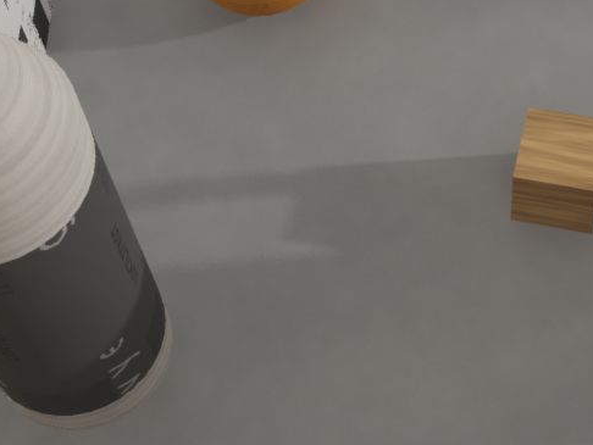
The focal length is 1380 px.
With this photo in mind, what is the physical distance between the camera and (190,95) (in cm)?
57.9

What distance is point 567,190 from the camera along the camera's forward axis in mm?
504

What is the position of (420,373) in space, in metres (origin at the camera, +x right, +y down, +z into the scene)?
(0.045, 0.055, 0.506)

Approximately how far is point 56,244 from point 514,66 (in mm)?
240

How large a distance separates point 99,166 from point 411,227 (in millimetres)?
159

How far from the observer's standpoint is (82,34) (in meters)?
0.601

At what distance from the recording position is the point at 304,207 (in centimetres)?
54.6

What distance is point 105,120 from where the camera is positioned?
1.895 feet

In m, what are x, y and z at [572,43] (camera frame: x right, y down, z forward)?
(0.115, -0.075, 0.572)

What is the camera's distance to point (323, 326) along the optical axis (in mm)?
519

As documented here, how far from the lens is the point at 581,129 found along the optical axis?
1.684 feet

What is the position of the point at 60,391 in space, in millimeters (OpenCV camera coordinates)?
(-81, 58, 477)

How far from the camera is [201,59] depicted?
1.929 ft

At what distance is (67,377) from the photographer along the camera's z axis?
1.537 feet

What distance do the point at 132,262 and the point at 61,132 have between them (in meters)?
0.082
